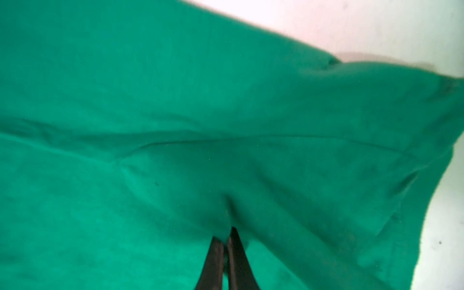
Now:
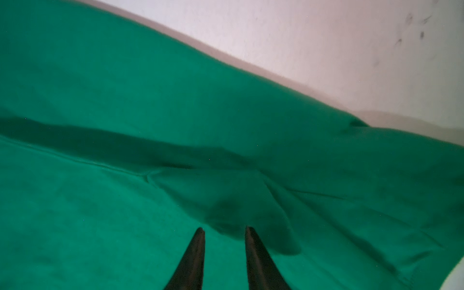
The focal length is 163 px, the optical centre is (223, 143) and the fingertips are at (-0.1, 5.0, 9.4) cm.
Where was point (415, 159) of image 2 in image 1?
[392, 89]
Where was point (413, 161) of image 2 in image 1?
[390, 91]
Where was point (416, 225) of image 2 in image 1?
[400, 149]
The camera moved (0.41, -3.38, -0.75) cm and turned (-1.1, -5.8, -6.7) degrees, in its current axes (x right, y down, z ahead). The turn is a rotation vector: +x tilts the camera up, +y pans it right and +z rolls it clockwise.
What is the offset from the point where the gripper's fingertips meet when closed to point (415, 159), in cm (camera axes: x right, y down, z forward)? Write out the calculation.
In image 1: (392, 89)
Lens distortion: small, but non-square pixels can throw off triangulation
Depth by eye ~ 11.2 cm
Right of the camera = (x - centre x) * depth / focal length = (415 - 223) * 11.2 / 163 = 13.2 cm
Down from the camera = (y - centre y) * depth / focal length = (159 - 143) * 11.2 / 163 = 1.1 cm
Offset = (right, down, depth) - fingertips = (13.2, 1.1, 11.2) - (-0.1, 5.0, 9.4) = (13.3, -3.9, 1.8) cm
Would the fingertips close on that exact spot? no
